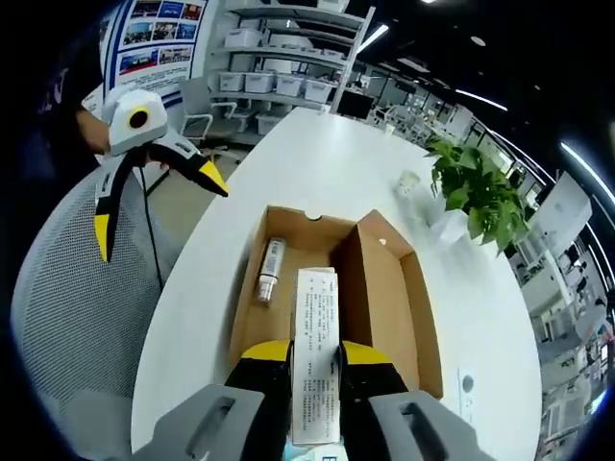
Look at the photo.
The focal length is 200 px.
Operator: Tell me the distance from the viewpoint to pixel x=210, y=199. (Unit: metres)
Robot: That's 1.503 m.
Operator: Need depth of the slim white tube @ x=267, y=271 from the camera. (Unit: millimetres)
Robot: 301 mm.
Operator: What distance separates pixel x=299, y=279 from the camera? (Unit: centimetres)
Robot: It's roughly 13.0 cm from the lens.
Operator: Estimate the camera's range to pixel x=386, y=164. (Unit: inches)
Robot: Maybe 32.2 in.
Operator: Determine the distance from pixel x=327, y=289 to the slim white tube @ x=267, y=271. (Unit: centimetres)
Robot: Approximately 19.0 cm.
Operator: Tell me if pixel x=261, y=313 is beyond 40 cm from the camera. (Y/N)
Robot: N
